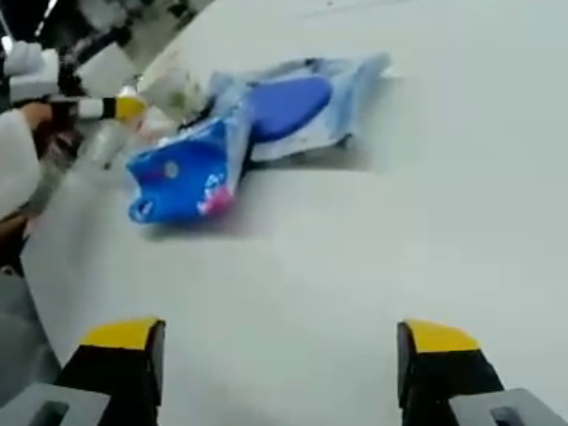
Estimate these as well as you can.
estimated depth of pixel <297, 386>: 16 cm.
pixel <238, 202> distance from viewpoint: 27 cm.
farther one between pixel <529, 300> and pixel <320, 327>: Pixel <320, 327>.
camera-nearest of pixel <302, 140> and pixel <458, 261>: Pixel <458, 261>.
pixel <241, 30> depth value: 50 cm.
